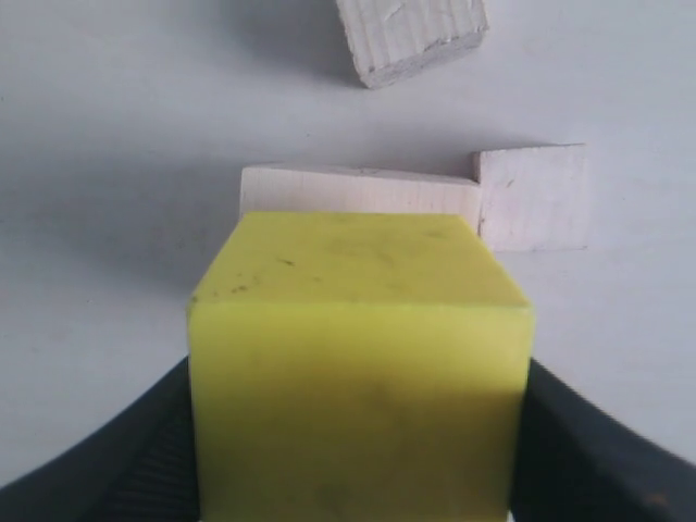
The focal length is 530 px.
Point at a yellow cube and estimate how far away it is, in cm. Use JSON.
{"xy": [361, 342], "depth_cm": 8.6}
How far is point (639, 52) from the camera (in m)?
0.222
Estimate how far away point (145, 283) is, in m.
0.276
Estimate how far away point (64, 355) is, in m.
0.291
